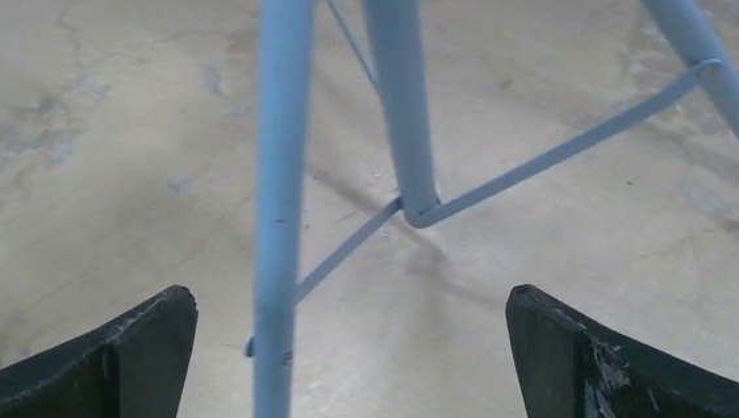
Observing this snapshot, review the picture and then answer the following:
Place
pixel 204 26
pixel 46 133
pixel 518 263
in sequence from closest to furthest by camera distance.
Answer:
pixel 518 263, pixel 46 133, pixel 204 26

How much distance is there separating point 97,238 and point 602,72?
1.159 ft

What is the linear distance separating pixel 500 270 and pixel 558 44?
0.176 metres

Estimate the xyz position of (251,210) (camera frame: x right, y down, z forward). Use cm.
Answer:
(-7.7, 0.2, 37.0)

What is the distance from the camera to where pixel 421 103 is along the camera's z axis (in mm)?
233

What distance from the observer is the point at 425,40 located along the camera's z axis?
0.422 m

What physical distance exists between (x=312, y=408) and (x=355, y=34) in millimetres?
273

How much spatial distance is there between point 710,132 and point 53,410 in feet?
1.236

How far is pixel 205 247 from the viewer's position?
36.1 centimetres

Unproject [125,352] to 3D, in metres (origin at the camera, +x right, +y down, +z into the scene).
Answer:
(-0.045, 0.026, 0.102)

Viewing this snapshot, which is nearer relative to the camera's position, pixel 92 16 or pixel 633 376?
pixel 633 376

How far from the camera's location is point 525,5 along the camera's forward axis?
0.424 meters

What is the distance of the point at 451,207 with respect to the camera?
1.093 ft

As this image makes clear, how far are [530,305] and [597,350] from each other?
3.5 cm

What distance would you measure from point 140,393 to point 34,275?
0.316 meters

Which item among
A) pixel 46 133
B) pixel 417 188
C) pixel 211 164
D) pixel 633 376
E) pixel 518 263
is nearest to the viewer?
pixel 633 376

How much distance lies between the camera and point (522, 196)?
0.346 metres

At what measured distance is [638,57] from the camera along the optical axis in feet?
1.264

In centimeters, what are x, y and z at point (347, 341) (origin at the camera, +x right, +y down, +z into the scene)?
(-1.3, 7.4, 31.7)

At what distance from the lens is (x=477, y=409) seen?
0.288 meters

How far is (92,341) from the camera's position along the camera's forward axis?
10.1cm

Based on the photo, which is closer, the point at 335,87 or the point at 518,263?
the point at 518,263

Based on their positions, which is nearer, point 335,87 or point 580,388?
point 580,388
